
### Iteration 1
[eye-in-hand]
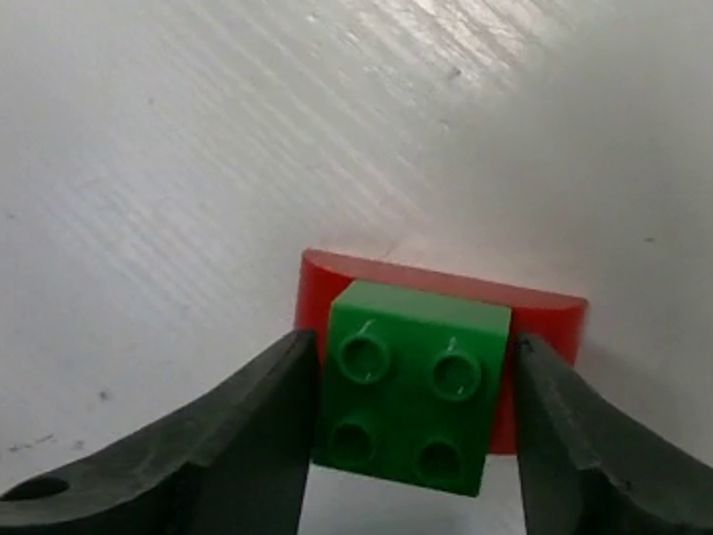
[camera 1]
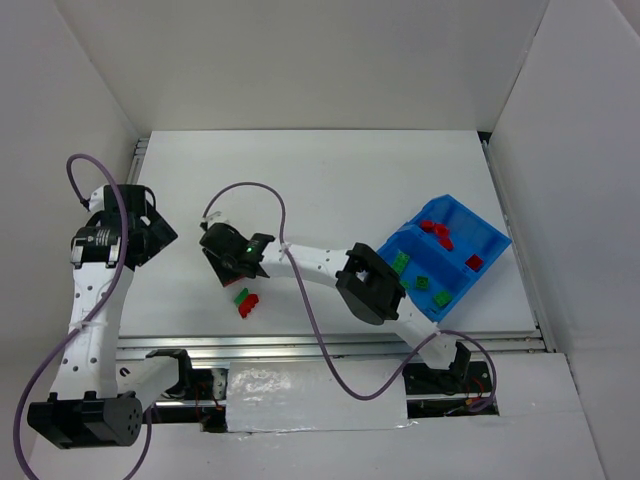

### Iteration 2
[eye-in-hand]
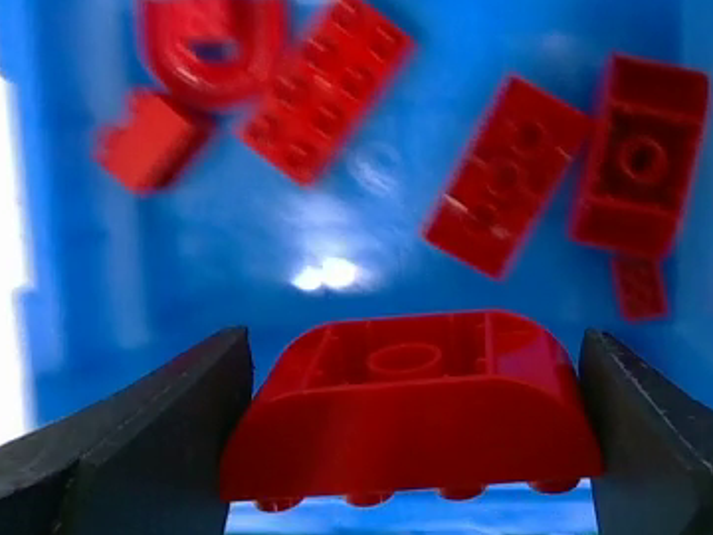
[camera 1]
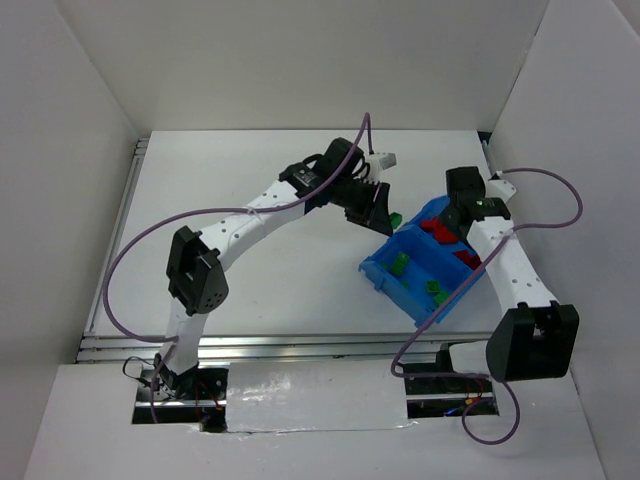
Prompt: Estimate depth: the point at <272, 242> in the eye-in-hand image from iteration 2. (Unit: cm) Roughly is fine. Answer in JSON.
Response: {"result_cm": 30}

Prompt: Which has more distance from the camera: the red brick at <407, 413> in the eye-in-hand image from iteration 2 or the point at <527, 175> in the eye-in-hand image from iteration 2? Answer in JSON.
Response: {"result": "point at <527, 175> in the eye-in-hand image from iteration 2"}

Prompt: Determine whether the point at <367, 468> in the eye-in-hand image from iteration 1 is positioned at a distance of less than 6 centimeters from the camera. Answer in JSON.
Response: {"result": false}

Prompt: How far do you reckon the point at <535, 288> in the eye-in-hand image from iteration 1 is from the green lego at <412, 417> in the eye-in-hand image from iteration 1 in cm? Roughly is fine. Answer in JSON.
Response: {"result_cm": 5}

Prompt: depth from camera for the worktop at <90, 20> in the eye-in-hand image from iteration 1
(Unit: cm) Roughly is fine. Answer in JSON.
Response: {"result_cm": 18}

